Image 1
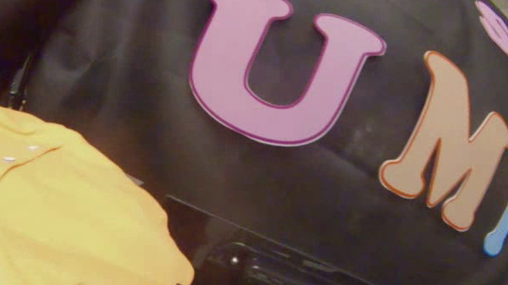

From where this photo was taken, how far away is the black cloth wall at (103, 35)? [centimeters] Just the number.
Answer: 44.9
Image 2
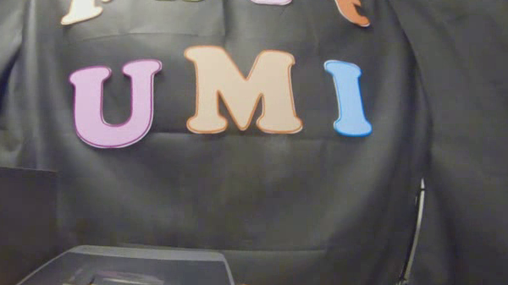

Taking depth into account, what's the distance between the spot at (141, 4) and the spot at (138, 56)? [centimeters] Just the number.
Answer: 27.8
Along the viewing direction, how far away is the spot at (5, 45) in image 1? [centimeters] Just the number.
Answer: 32.4
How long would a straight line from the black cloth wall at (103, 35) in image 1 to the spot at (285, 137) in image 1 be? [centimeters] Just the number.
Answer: 40.6
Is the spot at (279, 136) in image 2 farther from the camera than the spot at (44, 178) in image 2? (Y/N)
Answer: Y
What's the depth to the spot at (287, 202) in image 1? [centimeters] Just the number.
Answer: 47.3
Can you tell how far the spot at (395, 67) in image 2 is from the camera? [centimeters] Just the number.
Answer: 91.2
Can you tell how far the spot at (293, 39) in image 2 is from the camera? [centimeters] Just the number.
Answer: 84.5
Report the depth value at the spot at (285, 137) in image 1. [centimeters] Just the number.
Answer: 45.9
